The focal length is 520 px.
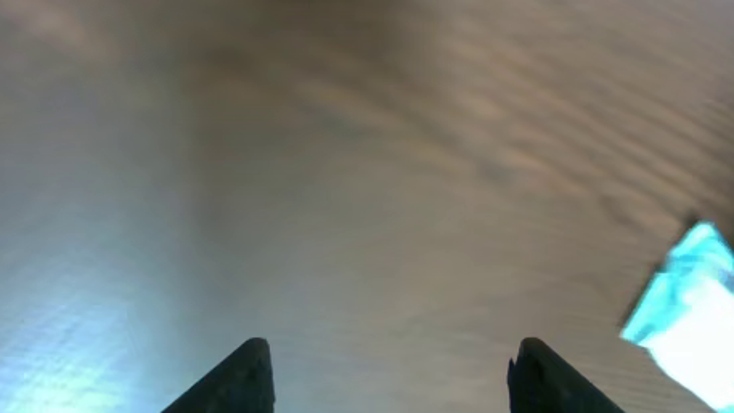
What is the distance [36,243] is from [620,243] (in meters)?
0.279

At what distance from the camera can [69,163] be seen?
19.7cm

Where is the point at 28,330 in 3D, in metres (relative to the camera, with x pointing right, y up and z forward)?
(-0.124, -0.045, 0.196)

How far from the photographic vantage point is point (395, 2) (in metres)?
0.235

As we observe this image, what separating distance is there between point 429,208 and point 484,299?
0.181 ft

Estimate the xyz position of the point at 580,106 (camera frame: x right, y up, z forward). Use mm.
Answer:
(114, 53, 272)

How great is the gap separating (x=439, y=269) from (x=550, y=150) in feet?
0.283

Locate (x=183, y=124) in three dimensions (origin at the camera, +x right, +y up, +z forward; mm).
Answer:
(-73, 33, 209)

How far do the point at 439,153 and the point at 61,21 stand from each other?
162 mm

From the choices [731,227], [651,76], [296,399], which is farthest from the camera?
[731,227]

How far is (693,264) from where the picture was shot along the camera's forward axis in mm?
296

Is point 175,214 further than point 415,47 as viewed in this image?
No

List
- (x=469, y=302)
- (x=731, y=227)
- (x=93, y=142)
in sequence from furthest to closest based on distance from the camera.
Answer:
(x=731, y=227) > (x=469, y=302) > (x=93, y=142)

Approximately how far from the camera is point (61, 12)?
0.193m

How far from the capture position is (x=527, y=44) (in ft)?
0.849

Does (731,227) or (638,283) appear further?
(731,227)

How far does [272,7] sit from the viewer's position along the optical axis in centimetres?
21.7

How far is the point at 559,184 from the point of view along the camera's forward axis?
0.270 m

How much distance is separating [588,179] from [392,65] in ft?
0.412

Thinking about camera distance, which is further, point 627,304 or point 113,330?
point 627,304

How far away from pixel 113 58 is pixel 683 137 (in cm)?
30.1

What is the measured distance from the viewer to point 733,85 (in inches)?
12.18

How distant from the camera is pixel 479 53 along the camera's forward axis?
250 mm
